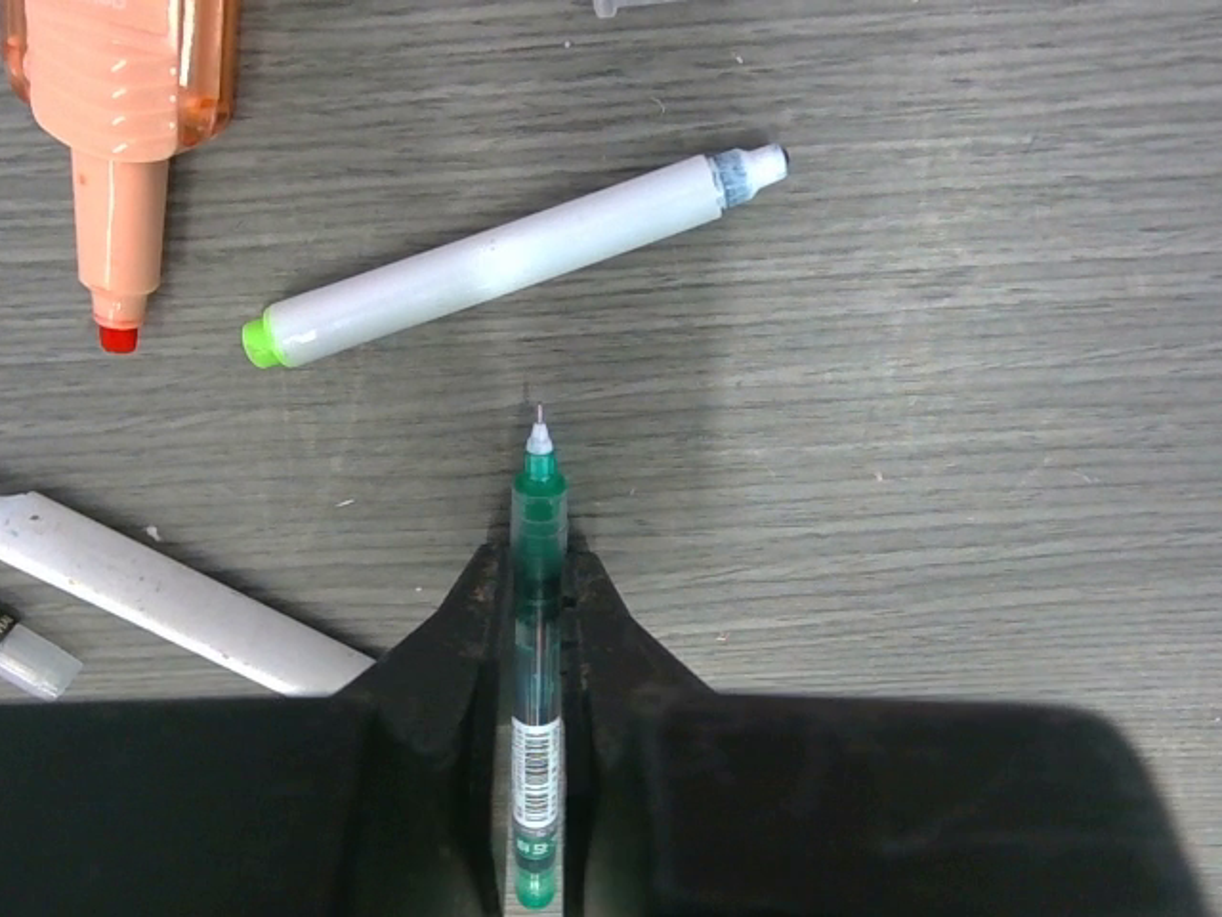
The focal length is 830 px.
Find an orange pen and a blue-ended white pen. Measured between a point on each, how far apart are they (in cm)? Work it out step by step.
Orange pen: at (121, 65), depth ~ 10.0 cm
Blue-ended white pen: at (65, 549), depth ~ 14.2 cm
Difference across the image ~ 7.1 cm
Depth difference = 14.2 - 10.0 = 4.2 cm
Distance = sqrt(difference across the image**2 + depth difference**2) = sqrt(7.1**2 + 4.2**2) = 8.2 cm
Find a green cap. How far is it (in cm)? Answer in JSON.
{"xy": [262, 348], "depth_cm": 12.2}
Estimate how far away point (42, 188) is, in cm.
12.0
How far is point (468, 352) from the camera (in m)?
0.131
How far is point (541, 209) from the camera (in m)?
0.120
